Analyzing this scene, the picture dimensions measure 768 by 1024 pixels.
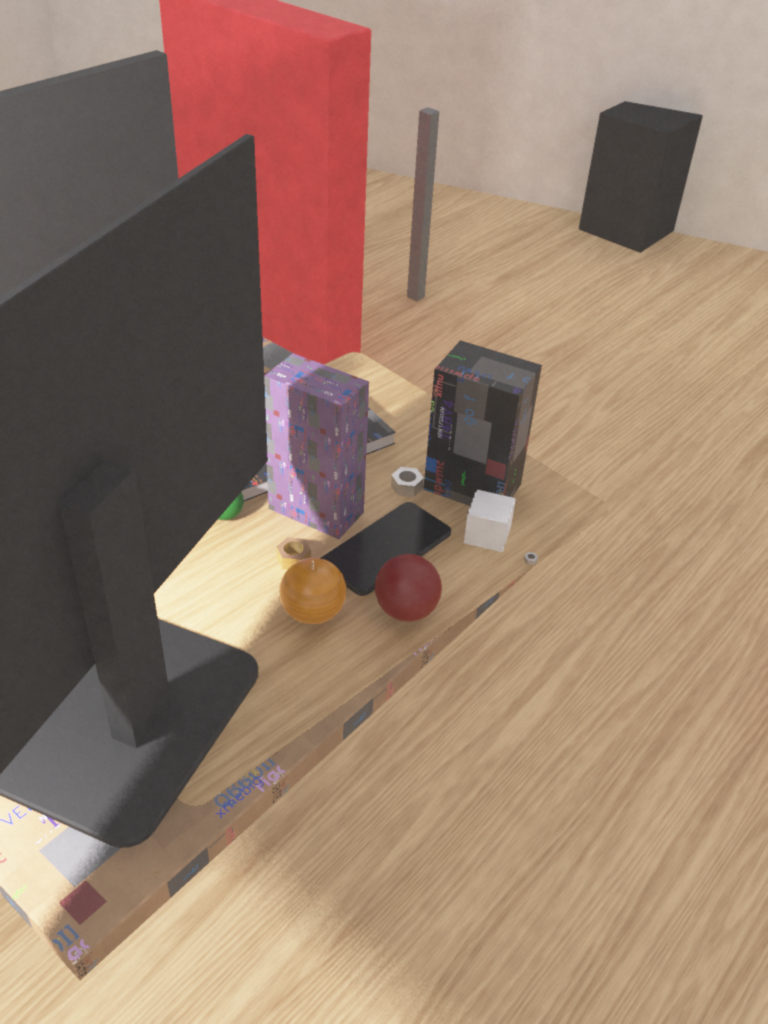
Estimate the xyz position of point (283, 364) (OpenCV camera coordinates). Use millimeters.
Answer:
(-103, -151, 1016)

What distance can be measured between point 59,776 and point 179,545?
0.218 meters

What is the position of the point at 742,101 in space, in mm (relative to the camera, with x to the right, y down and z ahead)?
(1240, -1420, 3440)

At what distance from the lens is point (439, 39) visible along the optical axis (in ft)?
12.155

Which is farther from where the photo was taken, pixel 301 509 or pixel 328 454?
pixel 301 509

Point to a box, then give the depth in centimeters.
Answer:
[479,422], 105.7 centimeters

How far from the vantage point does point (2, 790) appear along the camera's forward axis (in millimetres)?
822

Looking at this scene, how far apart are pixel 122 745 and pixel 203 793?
0.085 m

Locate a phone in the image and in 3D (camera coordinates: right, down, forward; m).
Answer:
[386,544], at (0.003, 0.035, 1.069)

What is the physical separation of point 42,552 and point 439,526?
1.651 ft

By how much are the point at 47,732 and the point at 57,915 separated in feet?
0.544

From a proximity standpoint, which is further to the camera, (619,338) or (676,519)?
(619,338)

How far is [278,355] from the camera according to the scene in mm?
1355

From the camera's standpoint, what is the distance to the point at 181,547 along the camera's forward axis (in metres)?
0.885

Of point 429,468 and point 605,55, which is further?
point 605,55

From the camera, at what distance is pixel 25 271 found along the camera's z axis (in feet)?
4.070

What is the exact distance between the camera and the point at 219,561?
1050 millimetres

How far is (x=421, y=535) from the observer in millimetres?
1082

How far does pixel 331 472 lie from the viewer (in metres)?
1.027
